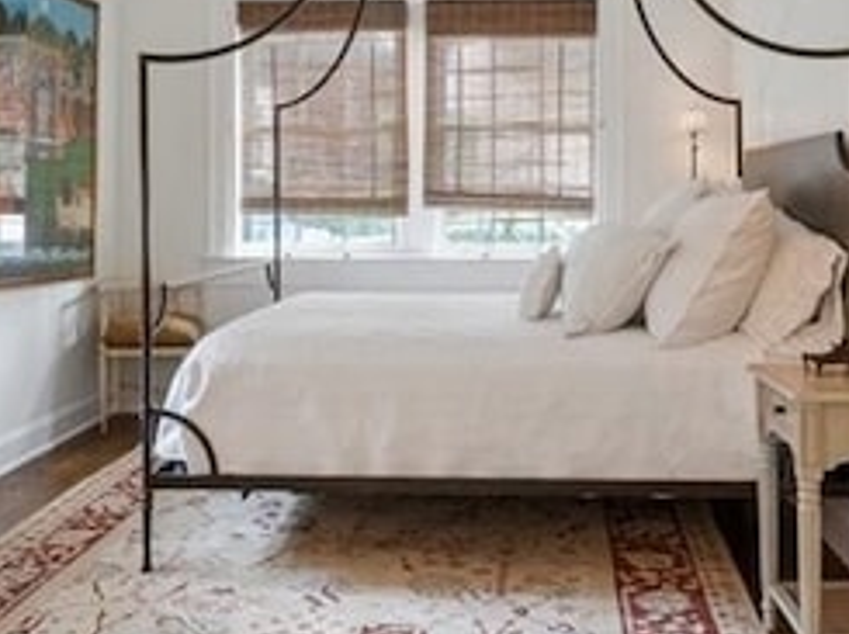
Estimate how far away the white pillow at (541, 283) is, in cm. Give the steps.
Edge pixels: (555, 244), (529, 322)
Real size ≈ 29.3 cm
Size in pixels = √((555 - 529)² + (322 - 244)²) = 82 px
Focal length ≈ 1350 px
Depth = focal length × real size / size in pixels = 1350 × 29.3 / 82 = 482.4 cm
